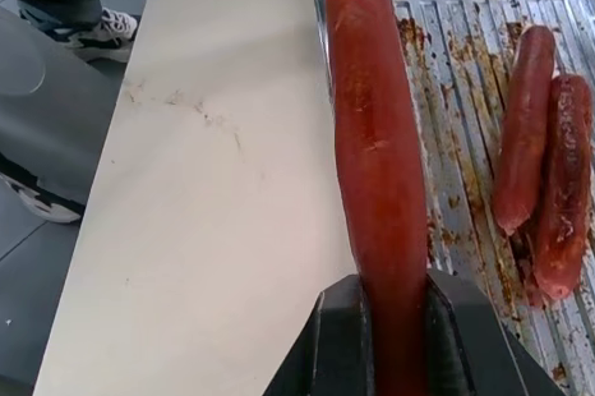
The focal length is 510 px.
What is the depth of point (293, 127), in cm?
21.3
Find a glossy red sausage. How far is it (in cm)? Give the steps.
Position in the image: (562, 230)
Edges: (546, 185), (590, 189)
Apparent size = √((590 - 546)² + (189 - 185)²) = 44 px
Physical size ≈ 1.7 cm
Distance = focal length × physical size / apparent size = 510 × 1.7 / 44 = 19.7 cm
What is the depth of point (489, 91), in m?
0.222
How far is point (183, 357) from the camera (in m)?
0.177
